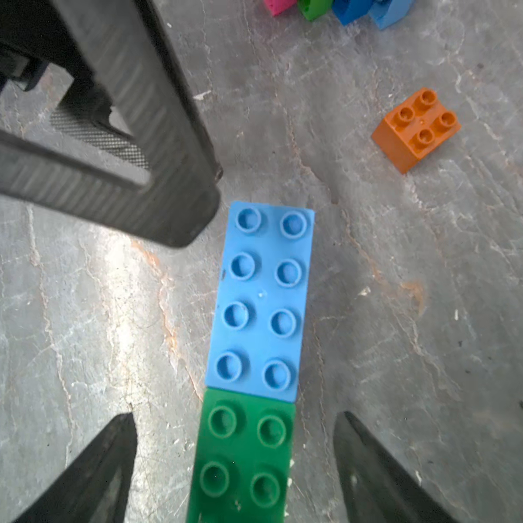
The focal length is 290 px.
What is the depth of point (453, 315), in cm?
17.1
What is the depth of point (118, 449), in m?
0.082
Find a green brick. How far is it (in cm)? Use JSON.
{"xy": [241, 457], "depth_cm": 9.5}
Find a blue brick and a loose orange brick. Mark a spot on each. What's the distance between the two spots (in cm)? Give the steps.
Blue brick: pixel (259, 299), depth ≈ 10.3 cm
Loose orange brick: pixel (415, 128), depth ≈ 17.1 cm
Difference in the image plane ≈ 12.9 cm
Depth difference = 17.1 − 10.3 = 6.8 cm
Straight-line distance = √(difference in the image plane² + depth difference²) = √(12.9² + 6.8²) = 14.6 cm
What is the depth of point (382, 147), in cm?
18.8
